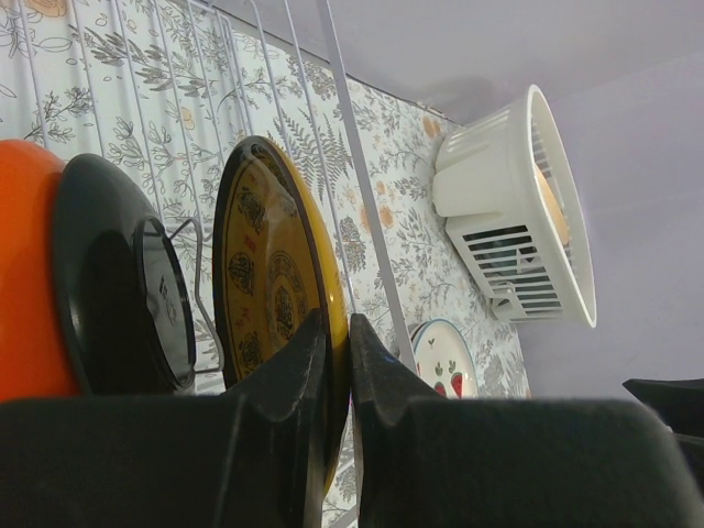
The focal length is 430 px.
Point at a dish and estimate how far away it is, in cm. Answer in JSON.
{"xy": [37, 369], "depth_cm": 13.1}
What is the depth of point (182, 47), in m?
0.34
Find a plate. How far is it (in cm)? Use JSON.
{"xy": [443, 360], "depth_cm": 56.9}
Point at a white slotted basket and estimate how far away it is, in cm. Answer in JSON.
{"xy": [534, 277], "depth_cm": 67.6}
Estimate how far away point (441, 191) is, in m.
0.65
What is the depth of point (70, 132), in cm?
25.6
